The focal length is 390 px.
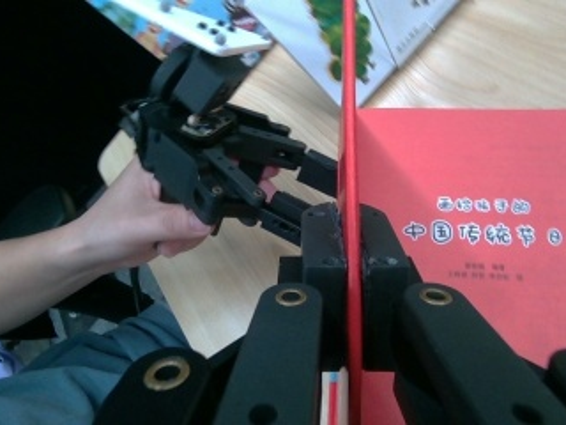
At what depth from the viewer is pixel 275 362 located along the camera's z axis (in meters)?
0.053

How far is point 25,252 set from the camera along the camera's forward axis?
0.297m

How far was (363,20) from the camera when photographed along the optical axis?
31.5 cm

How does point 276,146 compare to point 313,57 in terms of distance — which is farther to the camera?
point 313,57

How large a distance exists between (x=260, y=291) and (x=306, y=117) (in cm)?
17.7

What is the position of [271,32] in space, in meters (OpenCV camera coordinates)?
(-0.009, -0.143, 0.306)

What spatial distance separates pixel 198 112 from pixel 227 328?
0.217 m

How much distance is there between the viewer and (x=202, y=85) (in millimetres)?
209

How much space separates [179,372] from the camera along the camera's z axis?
0.057 metres

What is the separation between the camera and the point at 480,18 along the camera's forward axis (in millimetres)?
321

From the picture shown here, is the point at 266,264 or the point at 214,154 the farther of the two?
the point at 266,264

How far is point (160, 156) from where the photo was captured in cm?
21.6

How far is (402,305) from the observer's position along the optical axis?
0.069 metres

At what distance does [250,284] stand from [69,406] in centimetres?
18.6

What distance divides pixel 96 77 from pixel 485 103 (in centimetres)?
90.3

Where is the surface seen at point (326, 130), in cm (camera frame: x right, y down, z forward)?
(4.3, -7.9, 37.0)

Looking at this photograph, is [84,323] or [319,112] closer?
[319,112]
